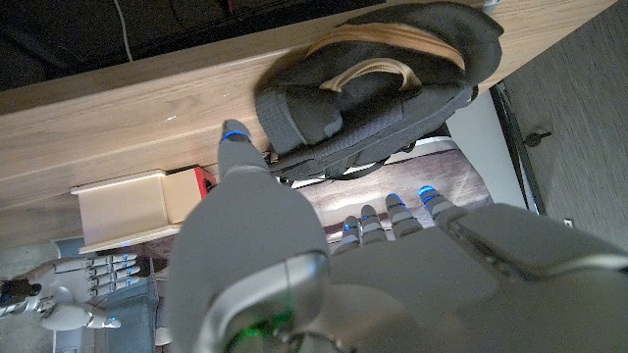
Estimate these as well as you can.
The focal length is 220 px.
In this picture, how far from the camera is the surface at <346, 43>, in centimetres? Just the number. 19
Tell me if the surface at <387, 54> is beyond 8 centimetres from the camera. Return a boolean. true
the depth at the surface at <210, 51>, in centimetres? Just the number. 21
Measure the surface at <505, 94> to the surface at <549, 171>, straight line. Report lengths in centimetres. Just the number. 60
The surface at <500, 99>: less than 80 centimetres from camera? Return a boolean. false
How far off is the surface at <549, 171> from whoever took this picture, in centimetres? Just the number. 152
